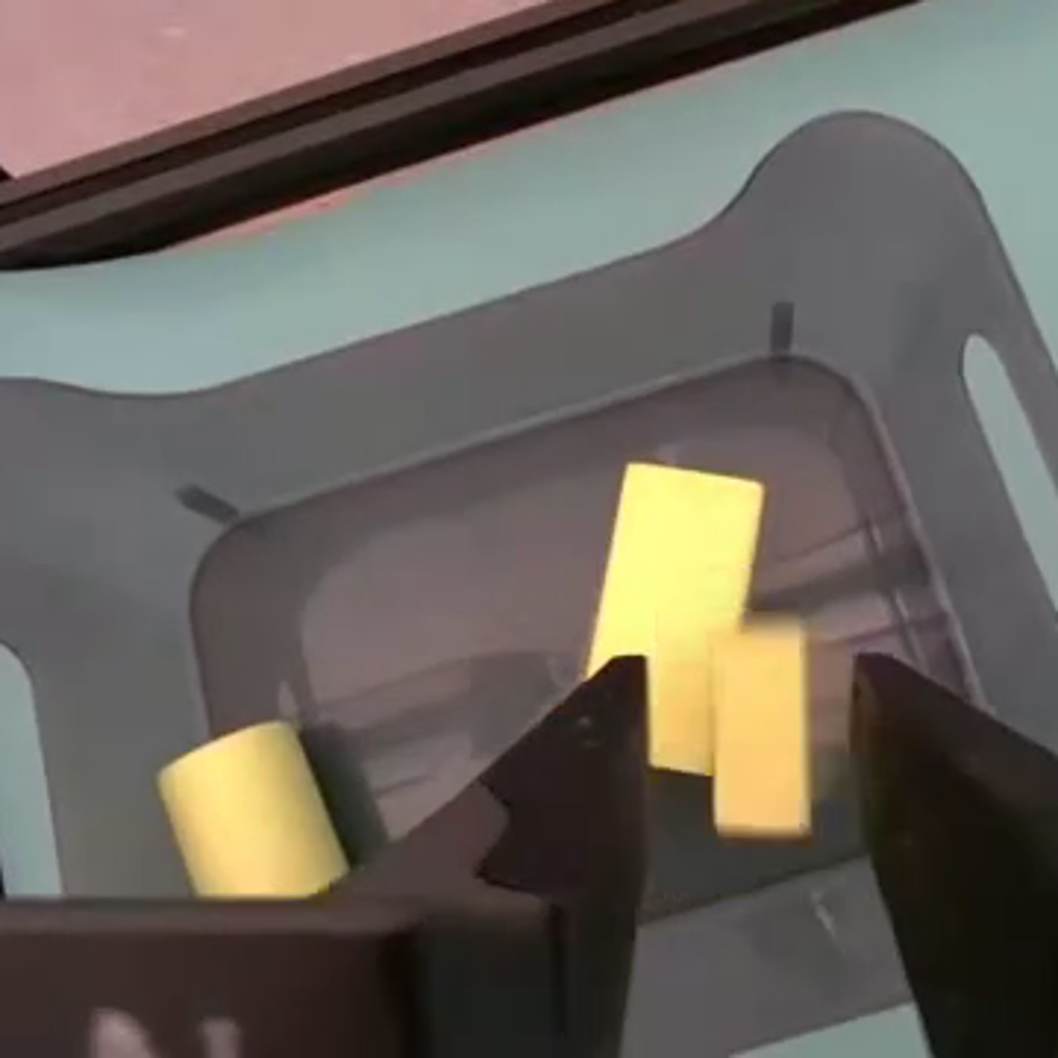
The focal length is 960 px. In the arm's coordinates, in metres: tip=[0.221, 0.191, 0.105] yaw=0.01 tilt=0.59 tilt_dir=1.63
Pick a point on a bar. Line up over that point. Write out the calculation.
Bar: pixel (677, 603)
Going straight down, the gripper lands at: (728, 738)
Gap right in the image ~ -0.011 m
Gap up in the image ~ 0.026 m
Image right, in the arm's axes = (cos(yaw), sin(yaw)) = (cos(0.01), sin(0.01)) = (1.000, 0.010)
Image up, in the arm's axes = (-sin(yaw), cos(yaw)) = (-0.010, 1.000)
Move = gap right * image right + gap up * image up = -0.011 * (1.000, 0.010) + 0.026 * (-0.010, 1.000) = (-0.011, 0.026) m
Goal = tip + move = (0.221, 0.191) + (-0.011, 0.026) = (0.210, 0.217) m
Distance to move = sqrt((-0.011)**2 + 0.026**2) = 0.028 m
Lined up before the move (within 0.02 m)? 0.028 >= 0.02, so no
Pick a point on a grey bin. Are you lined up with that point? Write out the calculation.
Grey bin: pixel (1012, 501)
Going straight down, the gripper lands at: (728, 738)
Gap right in the image ~ 0.070 m
Gap up in the image ~ 0.055 m
Image right, in the arm's axes = (cos(yaw), sin(yaw)) = (cos(0.01), sin(0.01)) = (1.000, 0.010)
Image up, in the arm's axes = (-sin(yaw), cos(yaw)) = (-0.010, 1.000)
Move = gap right * image right + gap up * image up = 0.070 * (1.000, 0.010) + 0.055 * (-0.010, 1.000) = (0.069, 0.056) m
Goal = tip + move = (0.221, 0.191) + (0.069, 0.056) = (0.290, 0.247) m
Distance to move = sqrt(0.069**2 + 0.056**2) = 0.089 m
Lined up (within 0.02 m)? 0.089 >= 0.02, so no
